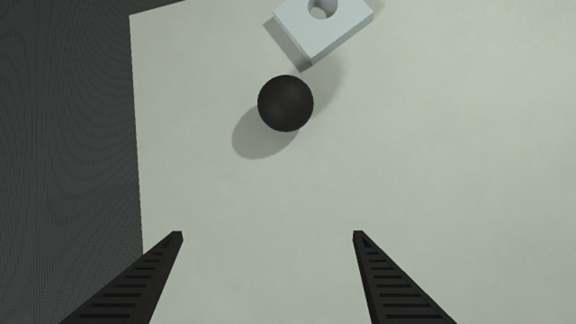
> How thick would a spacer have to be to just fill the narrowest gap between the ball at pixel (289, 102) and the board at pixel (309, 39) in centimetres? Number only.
3.0
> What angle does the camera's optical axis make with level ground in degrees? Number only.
76
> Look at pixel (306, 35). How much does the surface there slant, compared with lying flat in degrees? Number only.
0
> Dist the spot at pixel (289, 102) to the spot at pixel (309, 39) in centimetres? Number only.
9.1
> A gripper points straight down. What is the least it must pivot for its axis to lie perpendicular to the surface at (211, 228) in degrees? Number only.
0
